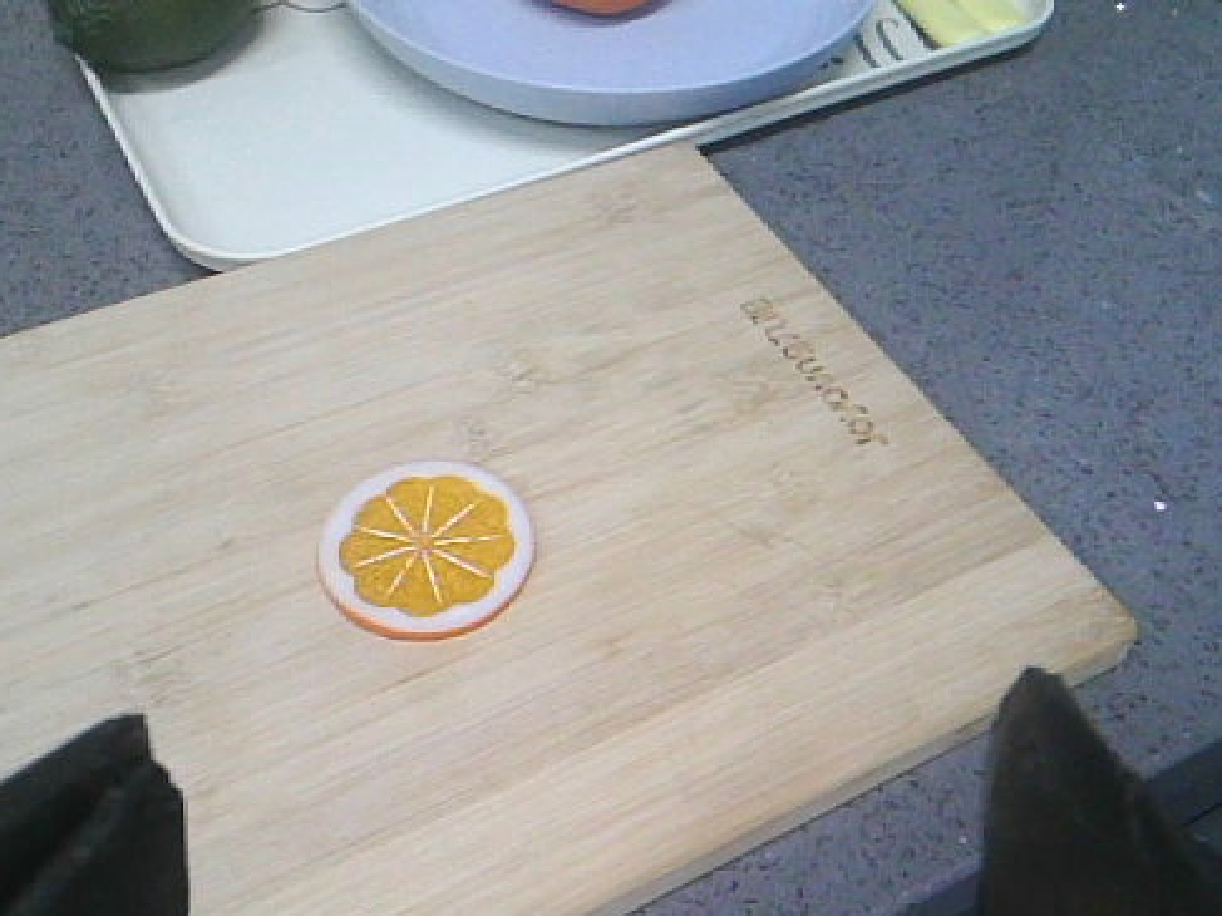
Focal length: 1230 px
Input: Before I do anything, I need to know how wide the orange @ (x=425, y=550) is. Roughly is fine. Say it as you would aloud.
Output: six centimetres
